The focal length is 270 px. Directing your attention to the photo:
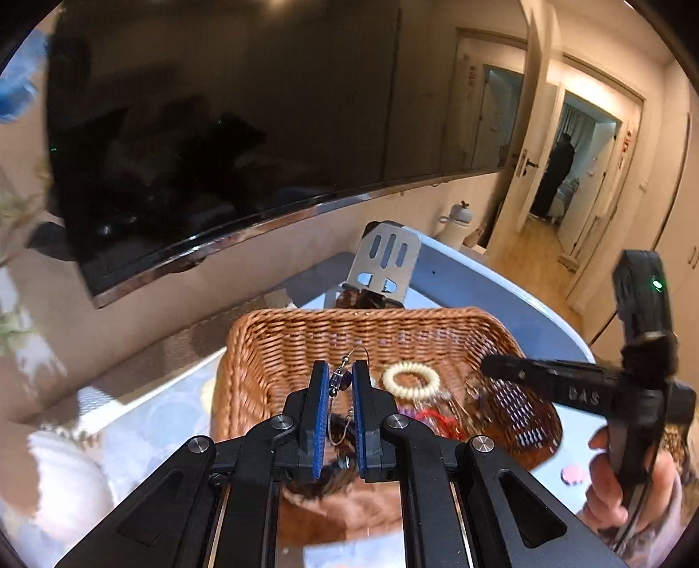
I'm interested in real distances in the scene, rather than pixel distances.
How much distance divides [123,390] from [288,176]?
247 mm

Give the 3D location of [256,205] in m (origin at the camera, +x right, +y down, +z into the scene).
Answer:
(-0.056, -0.048, 0.154)

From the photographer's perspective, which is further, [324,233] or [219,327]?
[324,233]

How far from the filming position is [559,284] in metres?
2.081

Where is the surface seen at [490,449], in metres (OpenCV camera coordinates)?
(0.041, 0.047, 0.060)

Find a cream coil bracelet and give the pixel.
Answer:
(410, 379)

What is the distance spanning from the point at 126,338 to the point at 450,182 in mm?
785

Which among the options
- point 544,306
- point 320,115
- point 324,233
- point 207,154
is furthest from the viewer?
point 324,233

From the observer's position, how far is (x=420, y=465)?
0.059m

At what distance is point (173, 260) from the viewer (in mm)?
125

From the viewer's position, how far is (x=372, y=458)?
67 mm

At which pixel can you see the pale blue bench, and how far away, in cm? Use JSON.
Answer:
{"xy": [504, 296], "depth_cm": 32.5}

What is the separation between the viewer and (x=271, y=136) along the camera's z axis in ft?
0.445

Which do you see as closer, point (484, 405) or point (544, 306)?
point (484, 405)

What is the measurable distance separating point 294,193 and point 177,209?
8.0 centimetres

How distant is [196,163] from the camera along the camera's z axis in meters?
0.111

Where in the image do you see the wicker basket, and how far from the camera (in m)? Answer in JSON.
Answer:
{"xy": [348, 345], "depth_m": 0.263}

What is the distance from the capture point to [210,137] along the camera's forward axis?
0.109 meters

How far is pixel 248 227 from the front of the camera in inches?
6.17

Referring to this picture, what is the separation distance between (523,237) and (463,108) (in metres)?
3.103

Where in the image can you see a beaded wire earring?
[342, 378]
